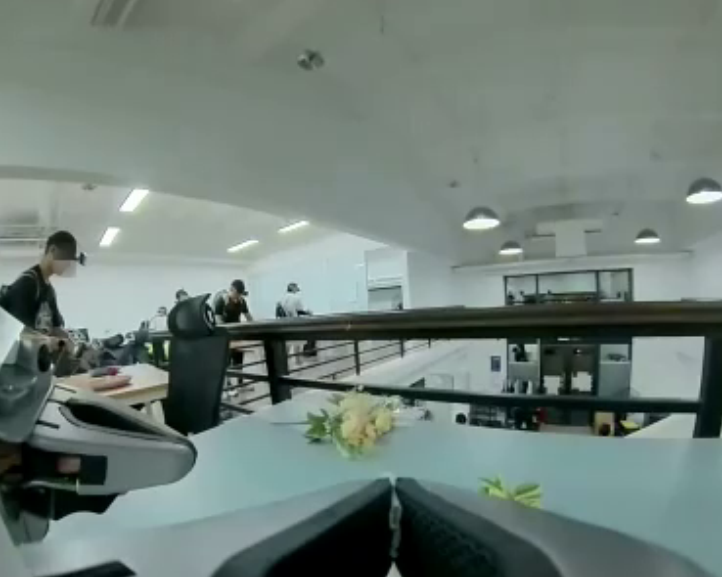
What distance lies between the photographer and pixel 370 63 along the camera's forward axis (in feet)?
8.474

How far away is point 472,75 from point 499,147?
1.420 metres

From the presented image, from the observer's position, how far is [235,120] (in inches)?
101.29

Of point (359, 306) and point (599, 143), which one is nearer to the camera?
point (599, 143)

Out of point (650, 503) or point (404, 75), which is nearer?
point (650, 503)

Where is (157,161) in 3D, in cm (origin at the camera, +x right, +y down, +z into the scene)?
(-171.6, -110.5, 225.2)

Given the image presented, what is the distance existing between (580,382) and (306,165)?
7120mm

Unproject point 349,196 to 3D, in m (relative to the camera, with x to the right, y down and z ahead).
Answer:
(-0.169, -1.235, 3.979)

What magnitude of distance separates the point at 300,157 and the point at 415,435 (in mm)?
3299

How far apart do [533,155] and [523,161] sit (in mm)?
194

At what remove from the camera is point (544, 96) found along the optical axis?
2750 millimetres

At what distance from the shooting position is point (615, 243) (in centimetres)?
463.0

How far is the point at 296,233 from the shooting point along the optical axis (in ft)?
20.991

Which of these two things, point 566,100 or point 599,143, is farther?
point 599,143

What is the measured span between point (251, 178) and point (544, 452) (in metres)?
3.259

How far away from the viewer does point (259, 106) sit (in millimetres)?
2647

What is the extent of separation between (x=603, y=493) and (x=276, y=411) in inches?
30.74

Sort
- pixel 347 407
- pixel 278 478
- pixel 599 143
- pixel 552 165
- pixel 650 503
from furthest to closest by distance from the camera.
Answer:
pixel 552 165
pixel 599 143
pixel 347 407
pixel 278 478
pixel 650 503

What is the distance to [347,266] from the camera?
6.033m

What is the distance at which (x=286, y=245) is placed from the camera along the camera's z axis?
6.626 m

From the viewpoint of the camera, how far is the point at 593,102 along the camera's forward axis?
2.615 meters

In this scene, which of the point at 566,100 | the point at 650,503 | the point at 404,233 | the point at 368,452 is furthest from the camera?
the point at 404,233

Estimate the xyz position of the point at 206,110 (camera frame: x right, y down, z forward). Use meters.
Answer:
(-1.359, -1.569, 2.347)
